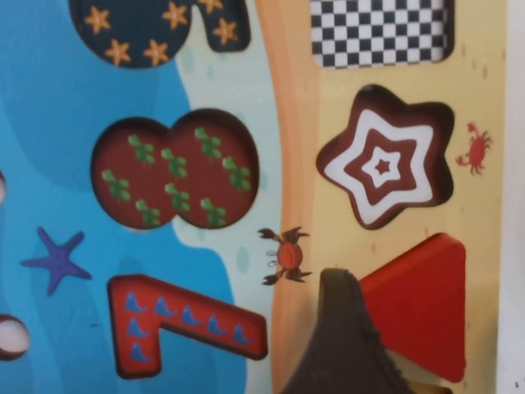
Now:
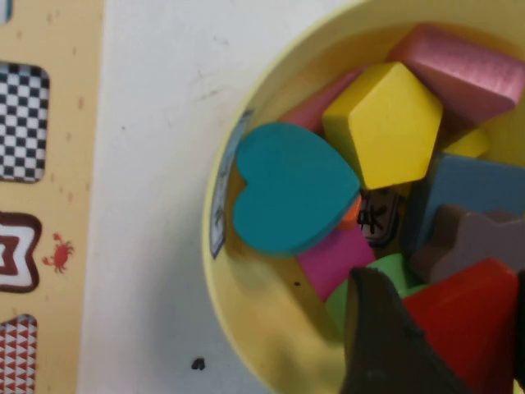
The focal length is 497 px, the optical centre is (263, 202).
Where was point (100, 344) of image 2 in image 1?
[518, 264]
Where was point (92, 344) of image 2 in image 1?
[509, 265]
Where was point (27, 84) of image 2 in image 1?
out of view
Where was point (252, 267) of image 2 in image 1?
out of view
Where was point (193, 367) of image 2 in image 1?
out of view
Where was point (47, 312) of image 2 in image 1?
[464, 227]
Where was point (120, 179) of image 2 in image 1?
out of view
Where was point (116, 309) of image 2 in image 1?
out of view
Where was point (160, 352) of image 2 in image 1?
out of view
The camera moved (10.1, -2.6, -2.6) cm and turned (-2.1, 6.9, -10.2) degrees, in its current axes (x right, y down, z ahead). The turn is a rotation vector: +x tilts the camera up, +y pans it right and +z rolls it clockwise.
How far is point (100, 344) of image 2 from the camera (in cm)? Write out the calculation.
Same point in image 1: (518, 264)
Lens distortion: small
With the camera's turn undone = (518, 264) rotated by (2.1, -6.9, 10.2) degrees = (433, 280)
Parallax in x = 433 − 100 = 333 px
Pixels from centre = 433 − 263 = 170 px
Depth = (focal length × move right − pixels from centre × move ahead) ÷ parallax = (497 × 10.1 − 170 × (-2.6)) ÷ 333 = (5019.7 − (-442)) ÷ 333 = 5461.7 ÷ 333 = 16.4 cm
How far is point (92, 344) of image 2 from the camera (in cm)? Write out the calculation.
Same point in image 1: (509, 265)
Lens distortion: small
With the camera's turn undone = (509, 265) rotated by (2.1, -6.9, 10.2) degrees = (425, 279)
Parallax in x = 425 − 92 = 333 px
Pixels from centre = 425 − 263 = 162 px
Depth = (focal length × move right − pixels from centre × move ahead) ÷ parallax = (497 × 10.1 − 162 × (-2.6)) ÷ 333 = (5019.7 − (-421.2)) ÷ 333 = 5440.9 ÷ 333 = 16.3 cm
